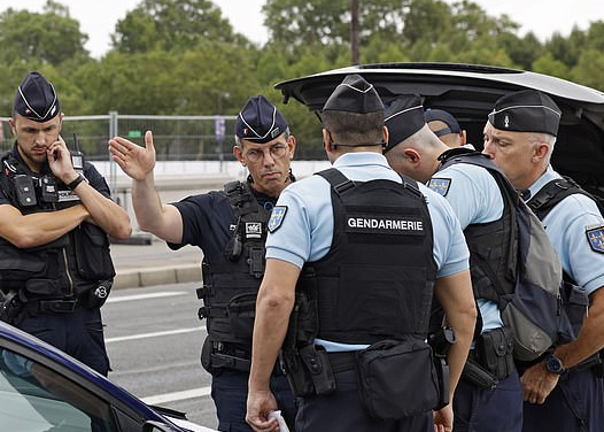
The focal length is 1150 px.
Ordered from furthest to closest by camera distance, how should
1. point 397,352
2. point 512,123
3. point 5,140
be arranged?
point 5,140
point 512,123
point 397,352

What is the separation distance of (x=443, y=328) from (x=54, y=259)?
5.76 feet

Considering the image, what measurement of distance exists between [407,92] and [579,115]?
2.19ft

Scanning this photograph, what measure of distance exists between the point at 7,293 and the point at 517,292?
79.4 inches

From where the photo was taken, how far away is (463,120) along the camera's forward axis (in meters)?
4.87

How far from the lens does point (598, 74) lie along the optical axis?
77.2m

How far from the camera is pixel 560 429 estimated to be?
426cm

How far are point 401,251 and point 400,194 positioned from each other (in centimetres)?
17

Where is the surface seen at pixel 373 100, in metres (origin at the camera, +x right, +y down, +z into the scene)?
(0.21, -0.34, 3.38)

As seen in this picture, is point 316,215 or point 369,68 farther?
point 369,68

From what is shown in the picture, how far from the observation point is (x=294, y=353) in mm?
3307

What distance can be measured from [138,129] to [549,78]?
13831 millimetres

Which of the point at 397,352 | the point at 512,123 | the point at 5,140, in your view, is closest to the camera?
the point at 397,352

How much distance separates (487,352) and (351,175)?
83cm

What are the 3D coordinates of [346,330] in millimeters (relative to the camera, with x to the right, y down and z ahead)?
(125, 323, 3247)

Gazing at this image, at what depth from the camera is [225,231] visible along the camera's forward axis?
4.26 metres

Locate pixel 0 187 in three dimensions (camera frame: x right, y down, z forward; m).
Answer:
(-1.23, -0.11, 4.66)

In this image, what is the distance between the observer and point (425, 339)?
11.2 feet

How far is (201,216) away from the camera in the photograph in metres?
4.30

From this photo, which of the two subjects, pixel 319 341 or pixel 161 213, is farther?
pixel 161 213

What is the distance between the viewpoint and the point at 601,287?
4096 millimetres

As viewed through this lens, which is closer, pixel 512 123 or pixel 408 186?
pixel 408 186

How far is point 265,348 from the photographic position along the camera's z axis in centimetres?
333
